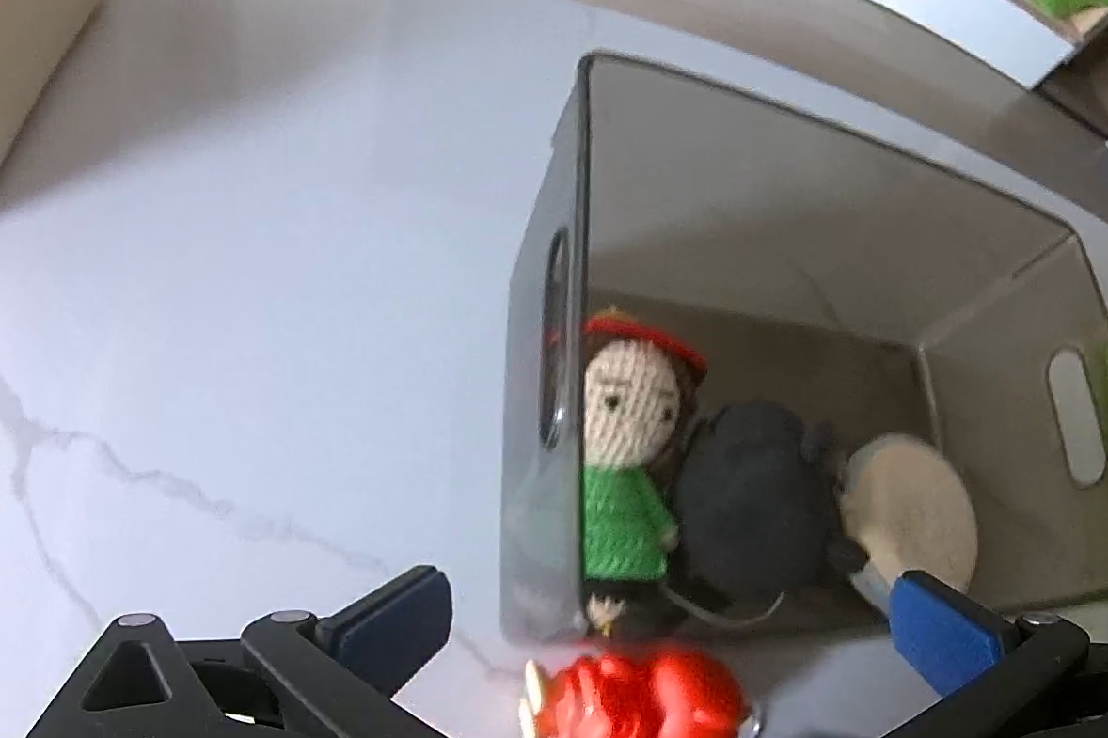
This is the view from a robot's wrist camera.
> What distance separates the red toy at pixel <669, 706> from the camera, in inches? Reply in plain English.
The red toy at pixel <669, 706> sits 10.5 inches from the camera.
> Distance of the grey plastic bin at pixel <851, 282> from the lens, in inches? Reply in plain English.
From the viewpoint of this photo, the grey plastic bin at pixel <851, 282> is 15.6 inches away.
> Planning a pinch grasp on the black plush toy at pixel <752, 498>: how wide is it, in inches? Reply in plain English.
To fit around the black plush toy at pixel <752, 498>, the fingers should spread 2.8 inches.
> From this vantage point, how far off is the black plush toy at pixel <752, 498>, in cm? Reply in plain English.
The black plush toy at pixel <752, 498> is at a depth of 29.3 centimetres.
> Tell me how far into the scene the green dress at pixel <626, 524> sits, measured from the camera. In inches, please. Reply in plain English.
The camera is separated from the green dress at pixel <626, 524> by 11.2 inches.
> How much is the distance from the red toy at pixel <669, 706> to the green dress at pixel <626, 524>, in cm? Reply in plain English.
The red toy at pixel <669, 706> and the green dress at pixel <626, 524> are 7.7 centimetres apart.
